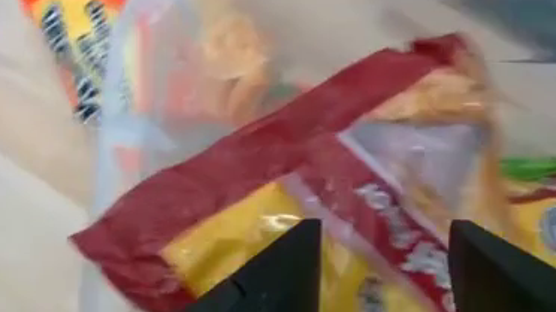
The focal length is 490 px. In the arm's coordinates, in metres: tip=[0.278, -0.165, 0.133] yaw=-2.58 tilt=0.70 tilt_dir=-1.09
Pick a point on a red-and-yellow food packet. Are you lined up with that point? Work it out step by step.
Red-and-yellow food packet: at (310, 184)
Spot straight below the gripper: (380, 246)
Offset right in the image ≈ -0.017 m
Offset up in the image ≈ 0.014 m
Image right, in the arm's axes = (cos(yaw), sin(yaw)) = (cos(-2.58), sin(-2.58)) = (-0.846, -0.533)
Image up, in the arm's axes = (-sin(yaw), cos(yaw)) = (0.533, -0.846)
Move = offset right × image right + offset up × image up = -0.017 × (-0.846, -0.533) + 0.014 × (0.533, -0.846) = (0.022, -0.003) m
Goal = tip + move = (0.278, -0.165) + (0.022, -0.003) = (0.300, -0.168) m
Length of the move = √(0.022² + (-0.003)²) = 0.022 m
Lined up (within 0.02 m)? 0.022 ≥ 0.02, so no
